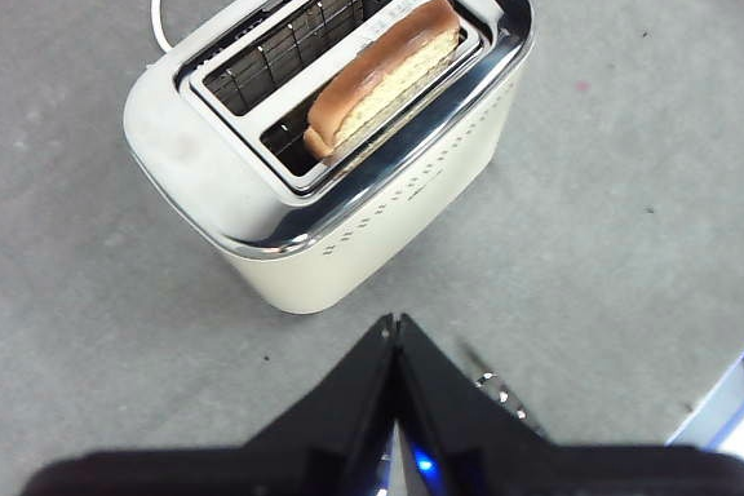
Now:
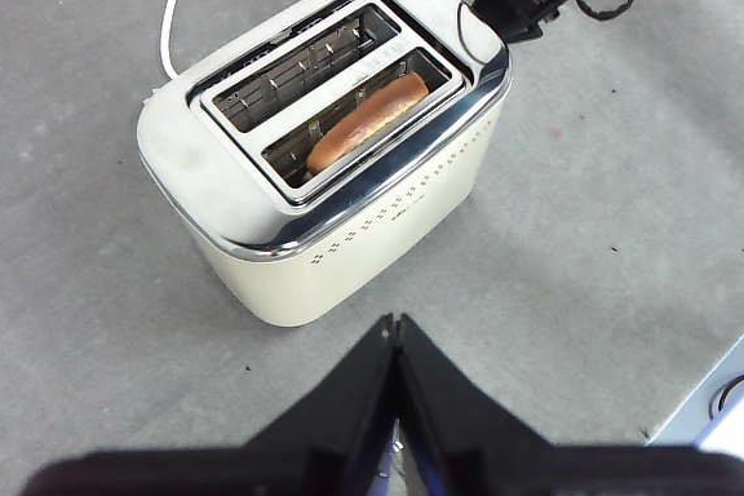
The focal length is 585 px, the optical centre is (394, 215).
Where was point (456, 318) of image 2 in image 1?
[482, 294]
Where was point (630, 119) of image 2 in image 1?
[664, 65]
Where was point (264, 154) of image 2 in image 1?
[262, 138]
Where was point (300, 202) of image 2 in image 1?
[306, 191]
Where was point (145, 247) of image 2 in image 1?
[151, 235]
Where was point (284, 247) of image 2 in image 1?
[293, 241]
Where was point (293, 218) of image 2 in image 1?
[300, 210]
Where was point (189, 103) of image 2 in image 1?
[178, 86]
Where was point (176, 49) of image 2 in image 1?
[168, 19]
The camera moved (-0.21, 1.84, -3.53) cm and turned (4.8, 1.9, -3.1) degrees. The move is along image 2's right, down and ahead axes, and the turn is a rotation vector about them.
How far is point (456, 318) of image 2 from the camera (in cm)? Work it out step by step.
Same point in image 1: (482, 294)
Lens distortion: small
Corrected for the turn = (482, 294) rotated by (-4.8, -1.9, 3.1) degrees = (458, 348)
Parallax in y = 348 - 318 = 30 px
Pixels from centre = 348 - 215 = 133 px
Depth = (focal length × move down - pixels from centre × move ahead) / parallax = (585 × 1.84 - 133 × (-3.53)) / 30 = (1076.4 - (-469.49)) / 30 = 1545.89 / 30 = 51.5 cm
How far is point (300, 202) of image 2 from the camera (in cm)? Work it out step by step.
Same point in image 1: (306, 191)
Lens distortion: small
Corrected for the turn = (306, 191) rotated by (-4.8, -1.9, 3.1) degrees = (286, 235)
Parallax in y = 235 - 202 = 33 px
Pixels from centre = 235 - 215 = 20 px
Depth = (focal length × move down - pixels from centre × move ahead) / parallax = (585 × 1.84 - 20 × (-3.53)) / 33 = (1076.4 - (-70.6)) / 33 = 1147 / 33 = 34.8 cm
